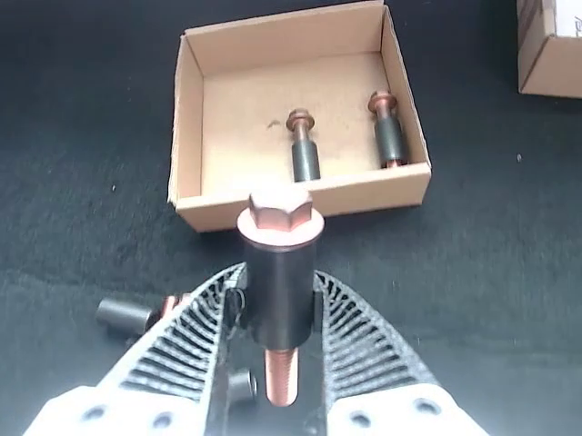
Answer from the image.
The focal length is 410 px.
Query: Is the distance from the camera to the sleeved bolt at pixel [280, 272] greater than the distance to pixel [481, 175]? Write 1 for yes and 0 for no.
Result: 0
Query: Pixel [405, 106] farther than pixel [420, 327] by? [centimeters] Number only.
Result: 4.7
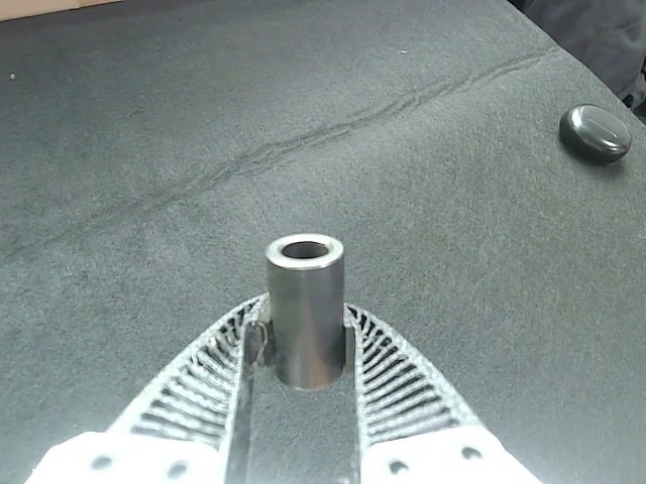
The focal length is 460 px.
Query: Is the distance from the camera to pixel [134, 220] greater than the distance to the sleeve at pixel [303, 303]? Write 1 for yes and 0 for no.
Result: 1
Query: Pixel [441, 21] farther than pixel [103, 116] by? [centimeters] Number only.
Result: 13.1
